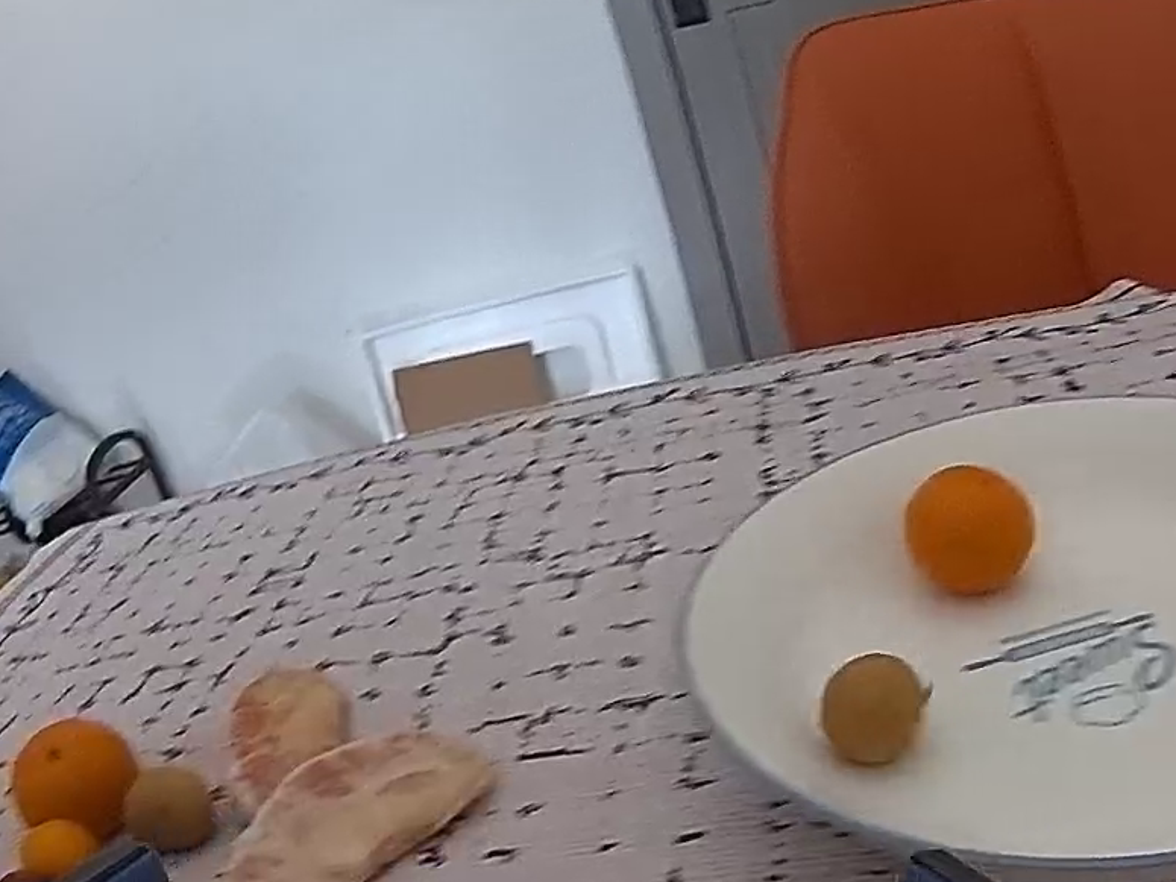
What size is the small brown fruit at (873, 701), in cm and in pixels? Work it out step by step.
Actual span ≈ 2.8 cm
Endpoints: (856, 768), (886, 653)
Apparent span = √((886 − 856)² + (768 − 653)²) = 119 px
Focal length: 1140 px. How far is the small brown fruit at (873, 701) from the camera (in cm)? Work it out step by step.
Depth = focal length × actual span ÷ apparent span = 1140 × 2.8 ÷ 119 = 26.8 cm
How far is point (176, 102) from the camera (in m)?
1.720
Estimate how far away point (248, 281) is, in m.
1.856
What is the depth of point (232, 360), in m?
1.933
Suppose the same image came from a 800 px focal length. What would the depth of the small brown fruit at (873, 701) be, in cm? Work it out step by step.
Depth = focal length × actual span ÷ apparent span = 800 × 2.8 ÷ 119 = 18.8 cm
